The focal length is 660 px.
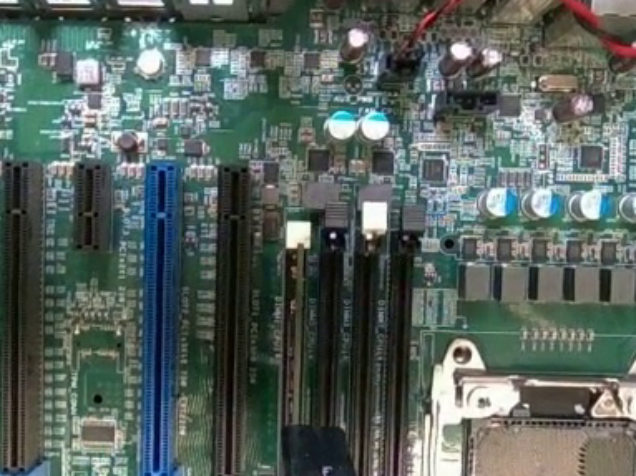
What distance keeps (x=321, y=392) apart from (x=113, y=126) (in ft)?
0.32

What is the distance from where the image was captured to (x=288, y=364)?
190mm

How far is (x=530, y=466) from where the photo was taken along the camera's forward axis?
19.5 centimetres

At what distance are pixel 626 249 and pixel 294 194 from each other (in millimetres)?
99

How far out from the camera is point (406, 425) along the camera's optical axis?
0.19 m

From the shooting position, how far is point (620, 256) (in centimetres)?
19.9

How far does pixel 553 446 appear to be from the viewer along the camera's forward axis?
0.643ft

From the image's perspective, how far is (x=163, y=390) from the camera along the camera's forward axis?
0.591 feet

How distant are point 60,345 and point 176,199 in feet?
0.19

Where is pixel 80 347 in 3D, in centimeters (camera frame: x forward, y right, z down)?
(18.9, -7.1, 3.3)

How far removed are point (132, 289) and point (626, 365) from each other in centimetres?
14.8

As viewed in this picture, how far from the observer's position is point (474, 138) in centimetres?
19.7

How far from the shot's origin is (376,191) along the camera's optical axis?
0.19 metres

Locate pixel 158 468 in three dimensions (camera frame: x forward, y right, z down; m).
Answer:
(0.182, -0.046, 0.066)

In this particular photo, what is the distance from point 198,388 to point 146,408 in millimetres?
17

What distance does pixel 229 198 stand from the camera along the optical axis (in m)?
0.18

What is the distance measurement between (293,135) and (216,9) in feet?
0.14

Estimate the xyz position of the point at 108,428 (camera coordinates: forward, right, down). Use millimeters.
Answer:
(189, -63, 57)
